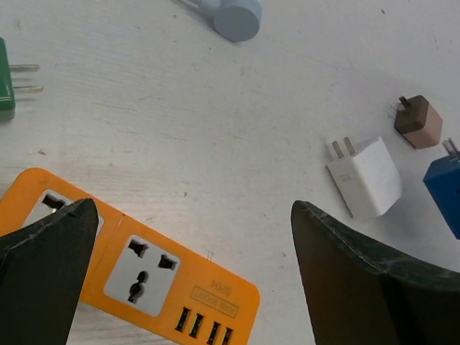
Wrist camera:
In which direction, left or right, would the orange power strip travel across the frame if it were brought toward the middle? -> right
Which side of the frame should the arm head for if it wants to touch the orange power strip: right or left? -> left
